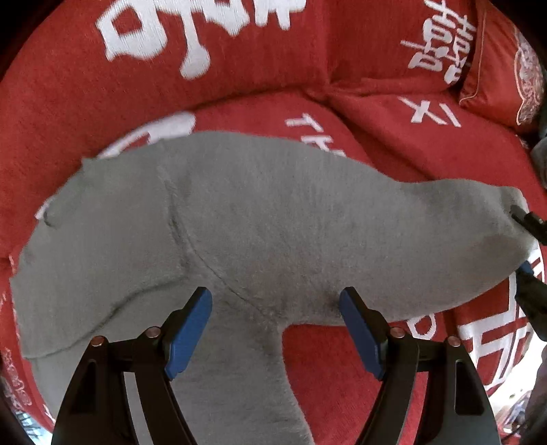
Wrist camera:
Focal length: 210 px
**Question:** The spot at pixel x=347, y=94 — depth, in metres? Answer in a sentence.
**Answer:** The camera is separated from the spot at pixel x=347, y=94 by 0.205 metres.

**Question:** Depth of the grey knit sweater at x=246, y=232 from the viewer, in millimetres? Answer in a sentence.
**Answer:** The camera is separated from the grey knit sweater at x=246, y=232 by 141 millimetres.

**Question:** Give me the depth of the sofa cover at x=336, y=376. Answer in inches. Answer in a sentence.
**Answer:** The distance between the lens and the sofa cover at x=336, y=376 is 4.5 inches.

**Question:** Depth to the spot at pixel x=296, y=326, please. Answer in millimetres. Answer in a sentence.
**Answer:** The spot at pixel x=296, y=326 is at a depth of 125 millimetres.

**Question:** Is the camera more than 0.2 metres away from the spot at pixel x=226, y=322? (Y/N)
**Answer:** N.

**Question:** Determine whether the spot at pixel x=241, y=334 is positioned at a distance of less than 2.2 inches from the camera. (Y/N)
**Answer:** N.

